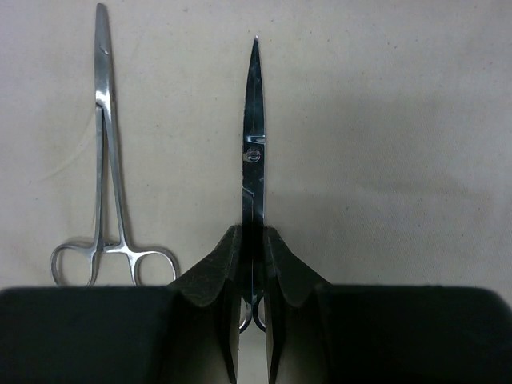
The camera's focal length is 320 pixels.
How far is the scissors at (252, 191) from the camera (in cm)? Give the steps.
Real span: about 12.4 cm
Edge pixels: (252, 47), (252, 318)
Apparent span = 318 - 47 = 271 px
Depth = focal length * real span / apparent span = 320 * 12.4 / 271 = 14.6 cm
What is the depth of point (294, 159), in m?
0.137
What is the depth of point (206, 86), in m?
0.136
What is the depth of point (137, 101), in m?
0.143
